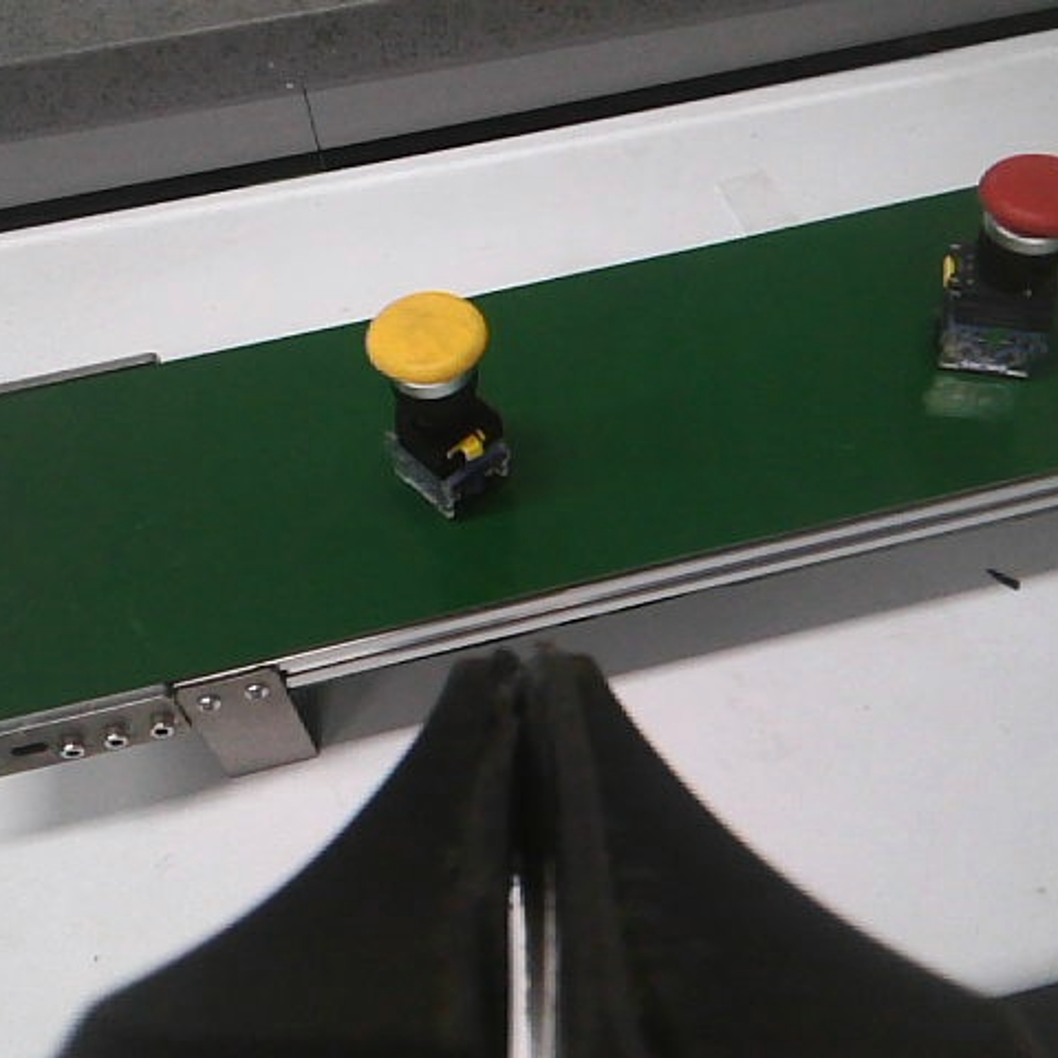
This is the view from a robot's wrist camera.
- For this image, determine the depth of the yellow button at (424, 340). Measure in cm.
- 33.2 cm, roughly.
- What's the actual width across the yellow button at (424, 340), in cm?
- Best guess: 3.8 cm.
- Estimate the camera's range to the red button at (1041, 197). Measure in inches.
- About 14.0 in.
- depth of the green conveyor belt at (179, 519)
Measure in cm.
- 39.1 cm.
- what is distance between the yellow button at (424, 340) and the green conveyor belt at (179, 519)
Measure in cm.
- Best guess: 12.5 cm.
